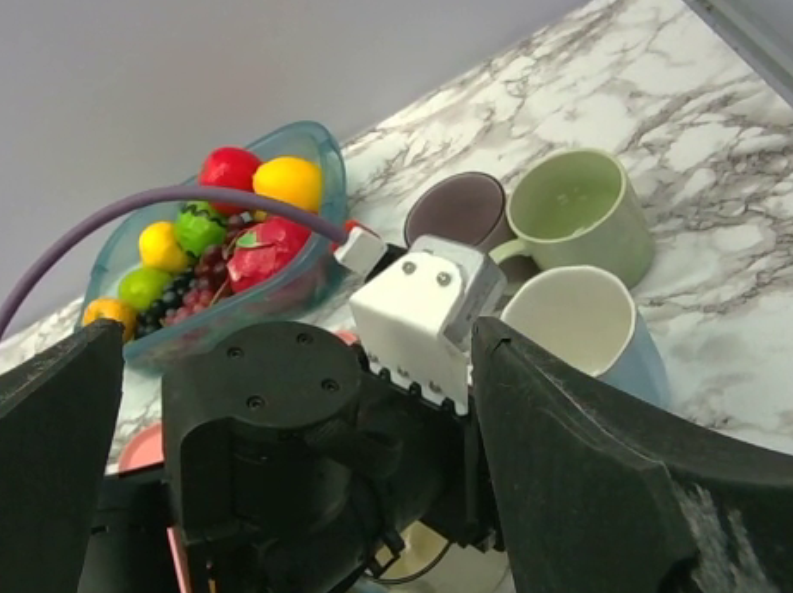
[request] Determine how far the end effector tips are from the green mug.
[reply] 0.439 metres
